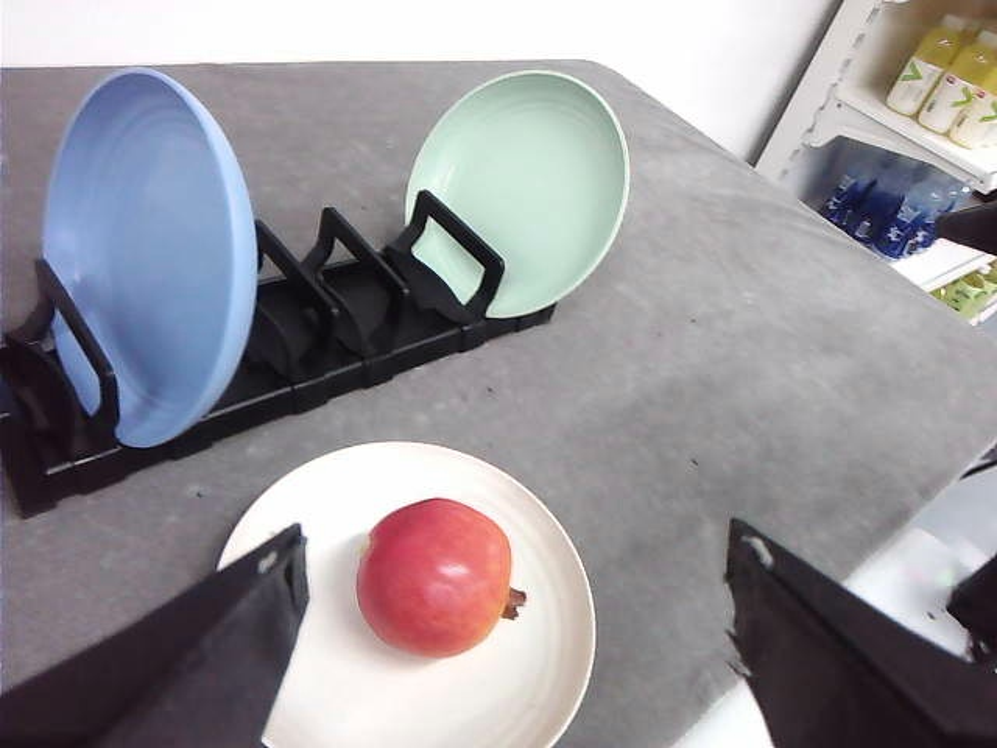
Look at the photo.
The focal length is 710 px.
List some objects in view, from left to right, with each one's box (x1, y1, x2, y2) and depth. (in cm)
- black dish rack: [0, 190, 555, 516], 51.9 cm
- blue plate: [44, 69, 257, 447], 42.1 cm
- white plate: [218, 443, 595, 748], 38.1 cm
- red pomegranate: [357, 497, 527, 658], 33.1 cm
- light green plate: [407, 70, 629, 318], 58.9 cm

